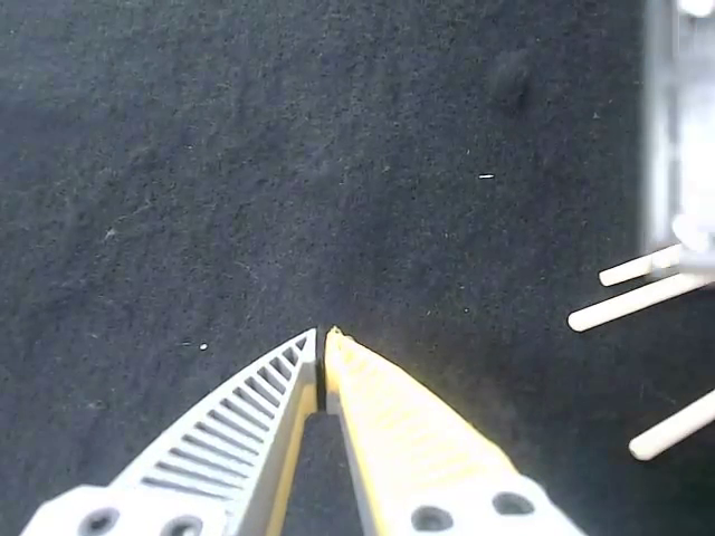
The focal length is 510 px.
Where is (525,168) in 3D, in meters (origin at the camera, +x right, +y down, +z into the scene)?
(0.061, -0.032, 0.173)

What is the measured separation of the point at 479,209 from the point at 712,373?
0.266 ft

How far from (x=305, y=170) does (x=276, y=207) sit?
18 millimetres

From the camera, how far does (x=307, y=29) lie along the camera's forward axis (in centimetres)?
21.0

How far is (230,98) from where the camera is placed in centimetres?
20.5

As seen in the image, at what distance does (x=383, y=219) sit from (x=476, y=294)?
4.0 cm

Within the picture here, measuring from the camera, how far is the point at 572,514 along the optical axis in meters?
0.138

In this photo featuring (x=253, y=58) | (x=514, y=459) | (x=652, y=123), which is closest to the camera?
(x=514, y=459)

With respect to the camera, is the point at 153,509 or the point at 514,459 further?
the point at 514,459

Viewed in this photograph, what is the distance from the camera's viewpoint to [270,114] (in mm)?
199

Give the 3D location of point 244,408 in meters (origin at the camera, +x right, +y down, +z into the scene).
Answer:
(-0.020, 0.029, 0.100)

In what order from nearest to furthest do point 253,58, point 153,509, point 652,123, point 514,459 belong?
point 153,509, point 514,459, point 652,123, point 253,58

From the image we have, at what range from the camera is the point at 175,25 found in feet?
0.732

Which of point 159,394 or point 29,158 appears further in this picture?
point 29,158

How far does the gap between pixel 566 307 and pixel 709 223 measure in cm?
5.1

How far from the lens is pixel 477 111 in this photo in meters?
0.184

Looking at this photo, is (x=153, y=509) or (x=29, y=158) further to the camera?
(x=29, y=158)

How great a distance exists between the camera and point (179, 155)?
0.201 m

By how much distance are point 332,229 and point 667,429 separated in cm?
11.6

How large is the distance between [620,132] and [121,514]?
0.583ft

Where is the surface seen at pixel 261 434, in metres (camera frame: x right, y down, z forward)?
(-0.015, 0.032, 0.093)

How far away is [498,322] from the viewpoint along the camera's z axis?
15.8 centimetres

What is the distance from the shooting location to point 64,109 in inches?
8.60
